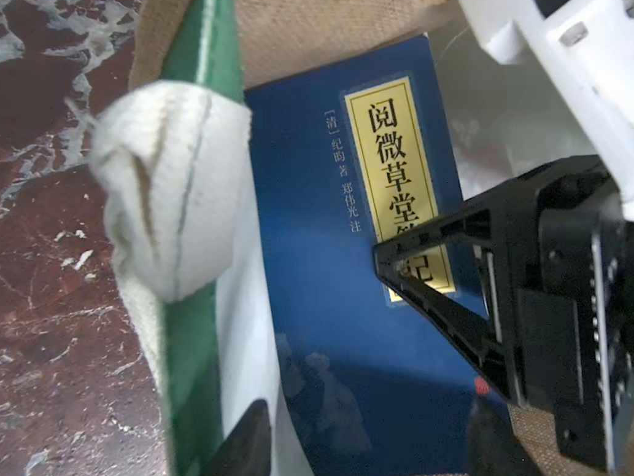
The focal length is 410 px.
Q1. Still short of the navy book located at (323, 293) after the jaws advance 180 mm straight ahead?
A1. No.

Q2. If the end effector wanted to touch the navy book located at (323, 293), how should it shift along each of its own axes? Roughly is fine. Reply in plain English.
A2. You'd move 20 mm left, 40 mm down and 84 mm forward.

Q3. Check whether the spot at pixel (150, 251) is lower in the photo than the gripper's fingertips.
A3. No.

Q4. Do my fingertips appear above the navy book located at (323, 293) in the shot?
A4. No.

